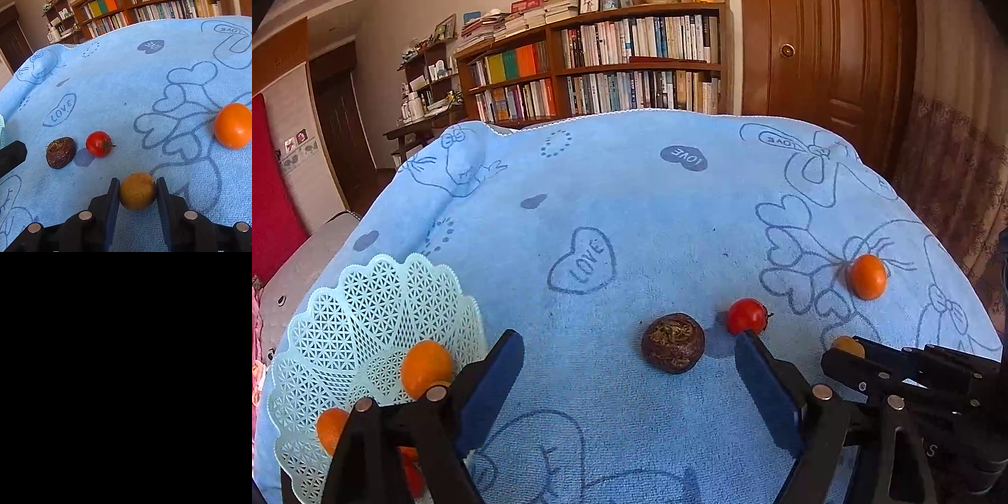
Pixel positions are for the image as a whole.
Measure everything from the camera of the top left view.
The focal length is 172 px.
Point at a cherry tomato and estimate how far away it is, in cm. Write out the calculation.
Location: (98, 144)
Opposite edges: (89, 134), (108, 153)
Span in the image = sqrt((108 - 89)**2 + (153 - 134)**2) = 27 px
Actual span ~ 2.8 cm
Distance from the camera = focal length * actual span / span in the image = 172 * 2.8 / 27 = 17.8 cm
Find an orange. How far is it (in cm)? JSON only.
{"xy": [234, 126], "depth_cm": 12.1}
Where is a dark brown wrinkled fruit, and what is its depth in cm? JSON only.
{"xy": [60, 152], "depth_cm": 17.6}
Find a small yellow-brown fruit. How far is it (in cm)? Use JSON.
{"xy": [137, 193], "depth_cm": 10.6}
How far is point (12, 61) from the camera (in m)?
3.780
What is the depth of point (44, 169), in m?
0.191
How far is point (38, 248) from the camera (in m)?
0.051
